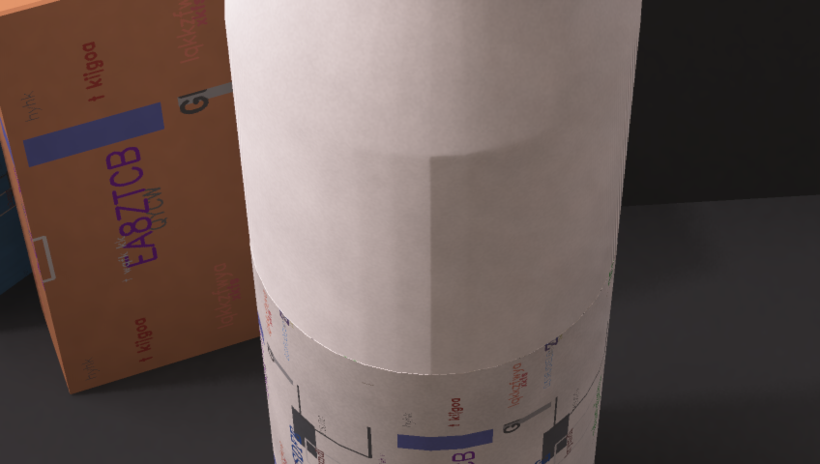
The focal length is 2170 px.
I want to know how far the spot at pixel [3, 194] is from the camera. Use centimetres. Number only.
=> 66.8
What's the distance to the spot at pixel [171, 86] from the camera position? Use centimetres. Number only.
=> 58.4
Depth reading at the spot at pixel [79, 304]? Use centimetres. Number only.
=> 64.2
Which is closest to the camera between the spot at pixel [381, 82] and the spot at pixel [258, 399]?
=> spot at pixel [381, 82]
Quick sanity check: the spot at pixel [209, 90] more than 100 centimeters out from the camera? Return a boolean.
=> False
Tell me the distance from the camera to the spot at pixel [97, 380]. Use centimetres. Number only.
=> 67.3
